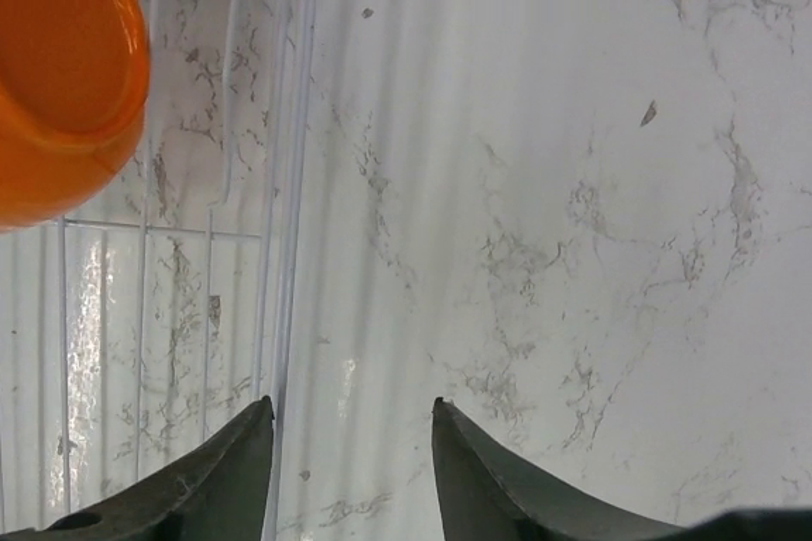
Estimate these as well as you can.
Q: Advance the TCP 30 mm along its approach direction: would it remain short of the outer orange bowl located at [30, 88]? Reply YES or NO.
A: YES
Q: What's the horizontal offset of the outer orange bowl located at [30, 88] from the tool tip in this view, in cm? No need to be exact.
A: For the outer orange bowl located at [30, 88]: 8 cm to the left.
